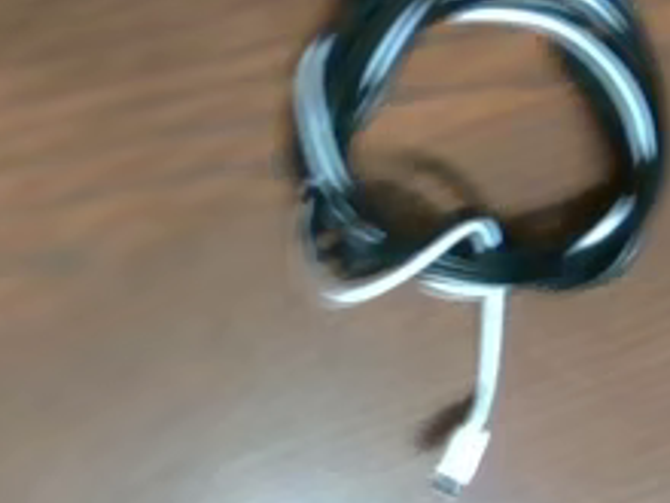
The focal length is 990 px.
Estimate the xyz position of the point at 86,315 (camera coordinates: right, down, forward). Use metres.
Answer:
(-0.082, 0.021, 0.319)

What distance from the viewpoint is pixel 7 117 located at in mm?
316

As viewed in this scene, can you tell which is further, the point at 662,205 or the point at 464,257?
the point at 662,205

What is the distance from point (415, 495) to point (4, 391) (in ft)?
0.460

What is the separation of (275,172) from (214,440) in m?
0.091

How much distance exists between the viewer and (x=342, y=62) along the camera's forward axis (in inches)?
12.62

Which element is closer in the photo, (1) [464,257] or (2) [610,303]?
(1) [464,257]

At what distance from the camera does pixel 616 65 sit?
12.91 inches

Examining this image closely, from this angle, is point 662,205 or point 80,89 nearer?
point 80,89

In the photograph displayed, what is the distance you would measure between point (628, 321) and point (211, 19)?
0.569ft

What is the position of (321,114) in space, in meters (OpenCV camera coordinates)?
(-0.005, -0.043, 0.314)

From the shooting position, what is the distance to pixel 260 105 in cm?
32.9

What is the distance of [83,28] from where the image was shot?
1.052ft

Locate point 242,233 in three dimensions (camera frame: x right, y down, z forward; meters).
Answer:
(-0.032, -0.006, 0.328)

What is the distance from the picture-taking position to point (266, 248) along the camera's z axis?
0.329 m

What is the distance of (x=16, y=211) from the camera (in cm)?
31.6

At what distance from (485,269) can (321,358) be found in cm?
6.1

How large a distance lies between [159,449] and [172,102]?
0.115 meters

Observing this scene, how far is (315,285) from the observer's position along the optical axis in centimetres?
33.1

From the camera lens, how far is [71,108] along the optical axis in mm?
320

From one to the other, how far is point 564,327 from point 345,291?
0.076m
